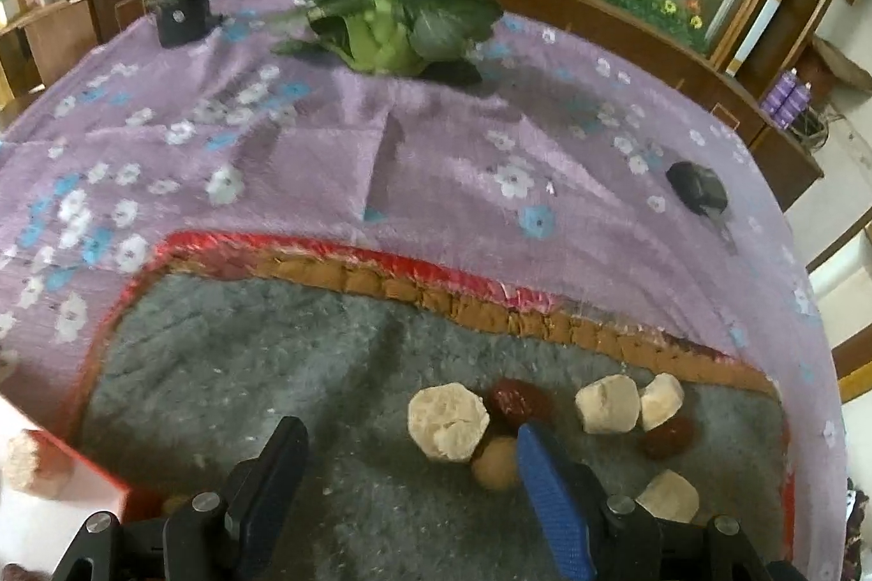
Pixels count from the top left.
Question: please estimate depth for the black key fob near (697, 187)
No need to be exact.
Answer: About 24 centimetres.

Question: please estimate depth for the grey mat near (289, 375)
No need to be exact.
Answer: About 14 centimetres.

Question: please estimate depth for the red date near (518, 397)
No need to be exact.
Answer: About 14 centimetres.

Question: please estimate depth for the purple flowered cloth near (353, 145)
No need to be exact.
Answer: About 21 centimetres.

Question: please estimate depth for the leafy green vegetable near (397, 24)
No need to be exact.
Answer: About 20 centimetres.

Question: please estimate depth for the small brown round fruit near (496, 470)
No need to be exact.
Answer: About 12 centimetres.

